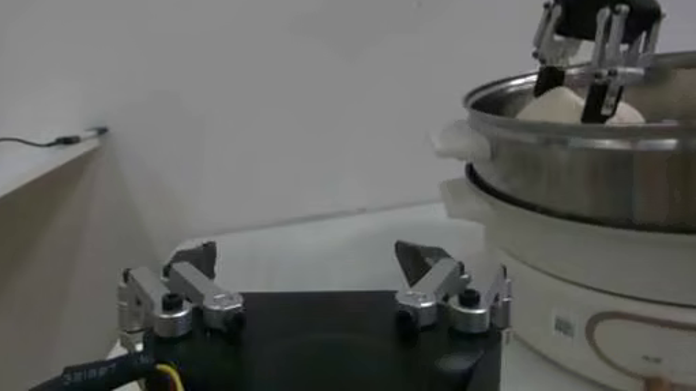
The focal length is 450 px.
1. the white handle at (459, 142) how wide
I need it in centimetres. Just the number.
4.9
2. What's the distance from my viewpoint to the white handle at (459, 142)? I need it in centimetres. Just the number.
39.3
